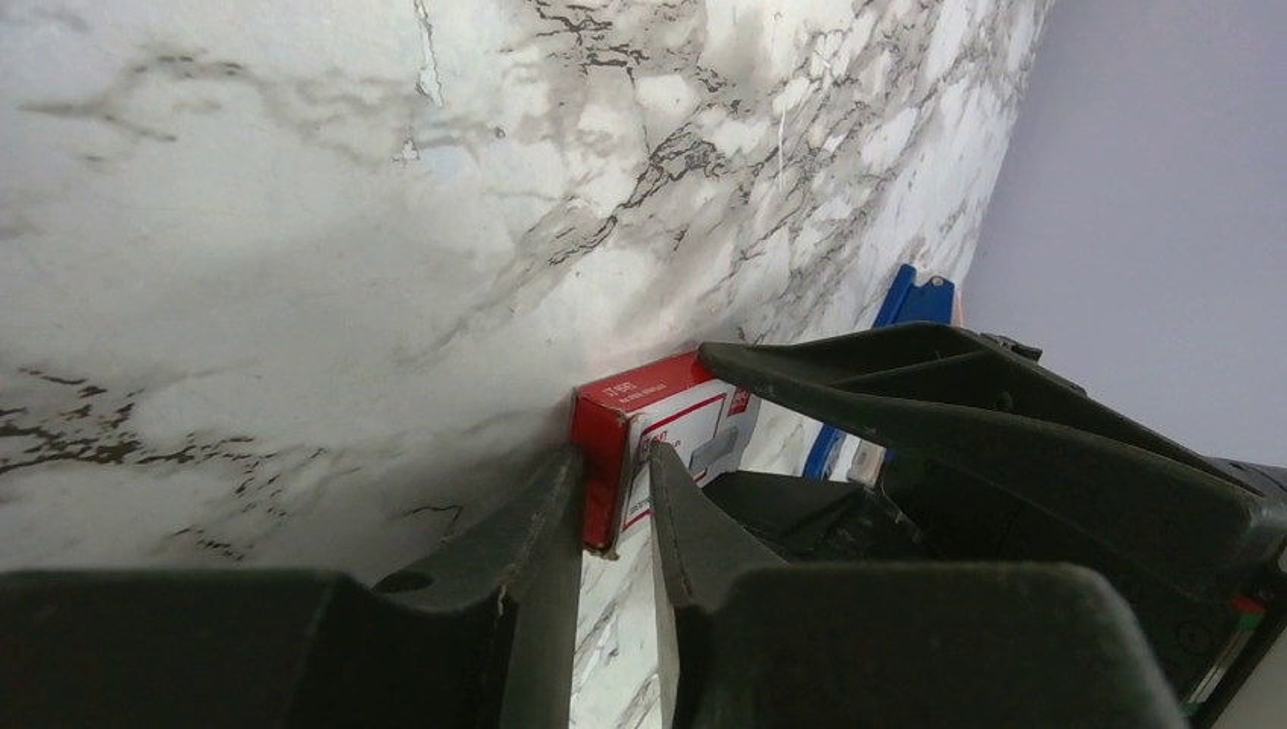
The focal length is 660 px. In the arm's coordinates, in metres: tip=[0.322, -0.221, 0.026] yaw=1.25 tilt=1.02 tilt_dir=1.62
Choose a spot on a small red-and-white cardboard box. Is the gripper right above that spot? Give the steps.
Small red-and-white cardboard box: at (663, 403)
Where the gripper would land: (617, 455)
Offset right in the picture ~ 0.016 m
Offset up in the picture ~ 0.005 m
Picture right, in the arm's axes = (cos(yaw), sin(yaw)) = (cos(1.25), sin(1.25)) = (0.315, 0.949)
Picture up, in the arm's axes = (-sin(yaw), cos(yaw)) = (-0.949, 0.315)
Move = offset right * picture right + offset up * picture up = 0.016 * (0.315, 0.949) + 0.005 * (-0.949, 0.315) = (0.000, 0.017) m
New position = tip + move = (0.322, -0.221) + (0.000, 0.017) = (0.322, -0.204) m
Distance to move = sqrt(0.000**2 + 0.017**2) = 0.017 m
Lined up (within 0.02 m)? 0.017 < 0.02, so yes
